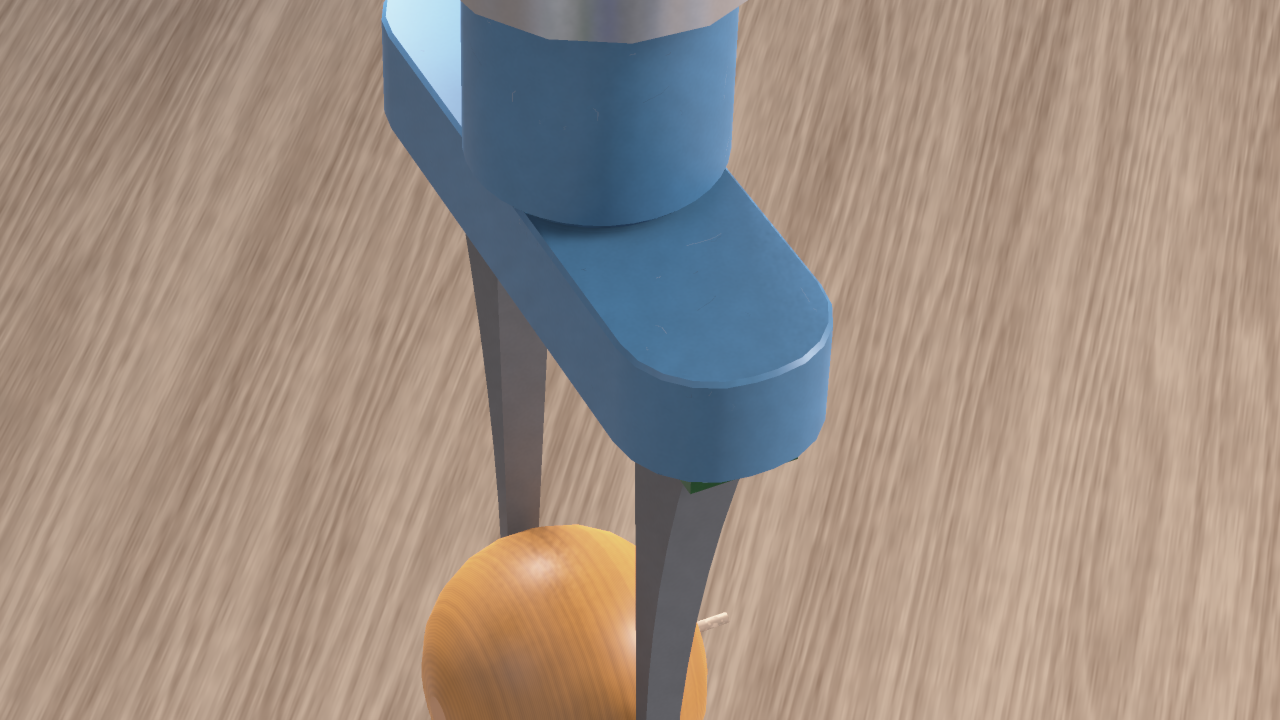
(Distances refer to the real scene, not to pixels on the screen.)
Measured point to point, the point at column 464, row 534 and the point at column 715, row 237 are 134.5 cm apart.
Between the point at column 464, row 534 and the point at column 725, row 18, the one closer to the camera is the point at column 725, row 18.
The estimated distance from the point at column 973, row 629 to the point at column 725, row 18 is 132.7 cm.
